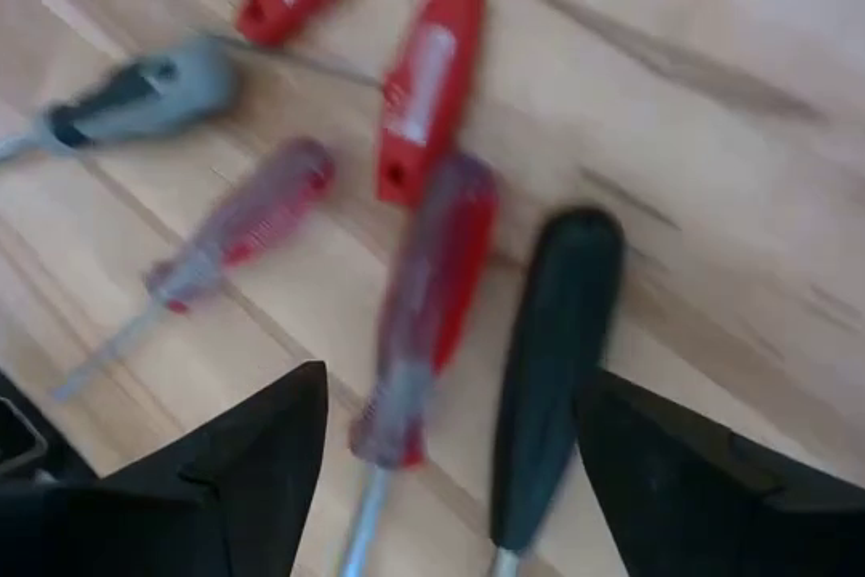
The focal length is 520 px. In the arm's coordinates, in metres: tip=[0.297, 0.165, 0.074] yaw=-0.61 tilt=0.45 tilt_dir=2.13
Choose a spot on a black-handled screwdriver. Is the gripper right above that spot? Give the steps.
Black-handled screwdriver: pixel (572, 282)
Where the gripper would land: (511, 320)
Offset right in the picture ≈ 0.018 m
Offset up in the picture ≈ 0.014 m
Picture right, in the arm's axes = (cos(yaw), sin(yaw)) = (cos(-0.61), sin(-0.61)) = (0.820, -0.573)
Picture up, in the arm's axes = (-sin(yaw), cos(yaw)) = (0.573, 0.820)
Move = offset right · picture right + offset up · picture up = 0.018 · (0.820, -0.573) + 0.014 · (0.573, 0.820) = (0.023, 0.001) m
New position = tip + move = (0.297, 0.165) + (0.023, 0.001) = (0.320, 0.166) m
Distance to move = √(0.023² + 0.001²) = 0.023 m
Lined up (within 0.02 m)? 0.023 ≥ 0.02, so no
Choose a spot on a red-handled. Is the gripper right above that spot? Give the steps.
Red-handled: pixel (426, 85)
Where the gripper would land: (511, 320)
Offset right in the picture ≈ -0.031 m
Offset up in the picture ≈ 0.072 m
Picture right, in the arm's axes = (cos(yaw), sin(yaw)) = (cos(-0.61), sin(-0.61)) = (0.820, -0.573)
Picture up, in the arm's axes = (-sin(yaw), cos(yaw)) = (0.573, 0.820)
Move = offset right · picture right + offset up · picture up = -0.031 · (0.820, -0.573) + 0.072 · (0.573, 0.820) = (0.016, 0.077) m
New position = tip + move = (0.297, 0.165) + (0.016, 0.077) = (0.313, 0.242) m
Distance to move = √(0.016² + 0.077²) = 0.079 m
Lined up (within 0.02 m)? 0.079 ≥ 0.02, so no
